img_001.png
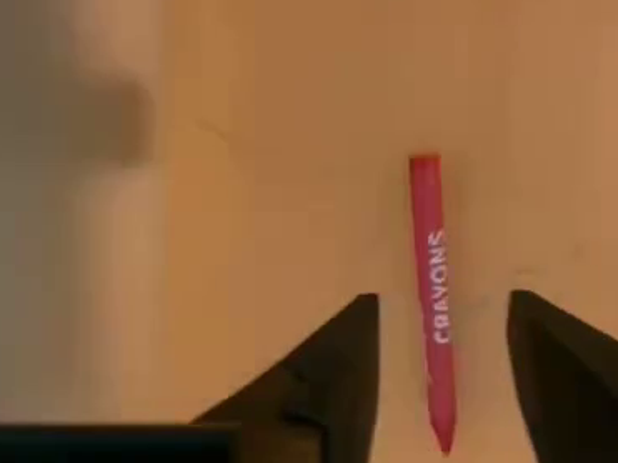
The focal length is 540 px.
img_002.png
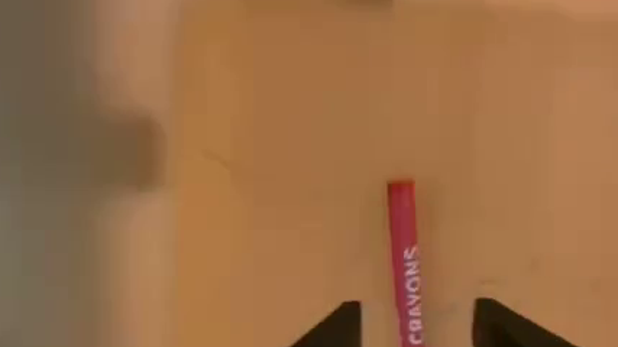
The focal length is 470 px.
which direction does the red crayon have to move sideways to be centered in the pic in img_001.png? left
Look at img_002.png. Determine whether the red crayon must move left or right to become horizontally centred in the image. left
